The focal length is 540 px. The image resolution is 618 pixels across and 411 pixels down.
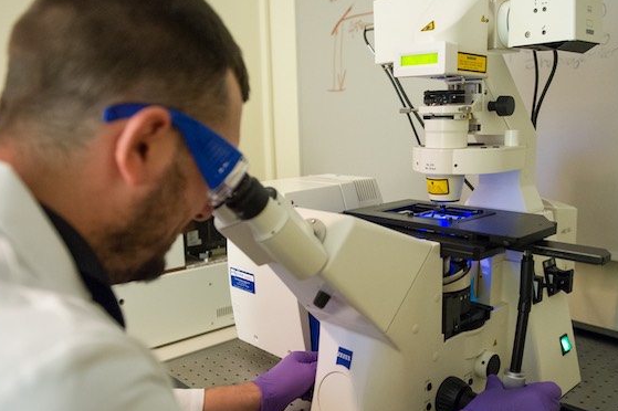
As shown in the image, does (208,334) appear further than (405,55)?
Yes

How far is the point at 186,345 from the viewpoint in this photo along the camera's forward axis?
5.51 feet

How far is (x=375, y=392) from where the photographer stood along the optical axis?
0.88 m

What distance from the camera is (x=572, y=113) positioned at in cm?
152

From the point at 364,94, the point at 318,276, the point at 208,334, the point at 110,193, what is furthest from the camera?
the point at 364,94

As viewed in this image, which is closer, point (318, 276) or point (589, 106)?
point (318, 276)

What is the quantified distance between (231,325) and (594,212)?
3.93 ft

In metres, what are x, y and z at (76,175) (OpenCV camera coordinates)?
(-0.25, -0.03, 0.59)

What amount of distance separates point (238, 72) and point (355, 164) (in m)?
1.53

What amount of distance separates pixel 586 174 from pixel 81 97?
1.38 m

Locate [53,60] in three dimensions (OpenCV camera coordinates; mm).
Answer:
(-270, -153, 580)

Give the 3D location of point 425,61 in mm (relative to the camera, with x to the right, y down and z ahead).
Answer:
(229, -283, 1064)

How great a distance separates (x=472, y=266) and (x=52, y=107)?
0.83m

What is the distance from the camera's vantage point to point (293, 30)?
2.44 m

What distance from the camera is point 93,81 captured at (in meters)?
0.57

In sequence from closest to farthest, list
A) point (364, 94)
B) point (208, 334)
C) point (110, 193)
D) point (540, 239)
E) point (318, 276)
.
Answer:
1. point (110, 193)
2. point (318, 276)
3. point (540, 239)
4. point (208, 334)
5. point (364, 94)

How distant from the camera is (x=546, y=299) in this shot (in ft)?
3.73

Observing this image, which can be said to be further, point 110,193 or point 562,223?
point 562,223

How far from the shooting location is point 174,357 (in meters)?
1.42

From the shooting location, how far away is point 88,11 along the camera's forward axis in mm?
592

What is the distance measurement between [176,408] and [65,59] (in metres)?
0.38

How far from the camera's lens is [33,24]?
603 mm

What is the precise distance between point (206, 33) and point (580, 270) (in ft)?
4.40
